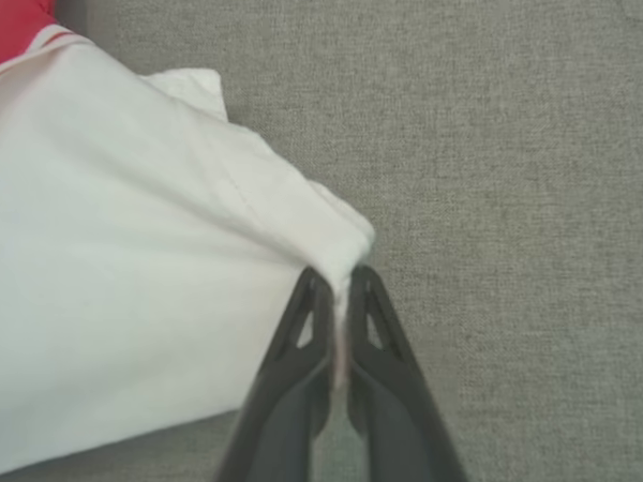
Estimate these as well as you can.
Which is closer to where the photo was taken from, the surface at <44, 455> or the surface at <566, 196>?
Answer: the surface at <44, 455>
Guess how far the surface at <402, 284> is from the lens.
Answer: about 16.8 cm
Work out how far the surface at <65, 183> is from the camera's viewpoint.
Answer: about 13.8 cm
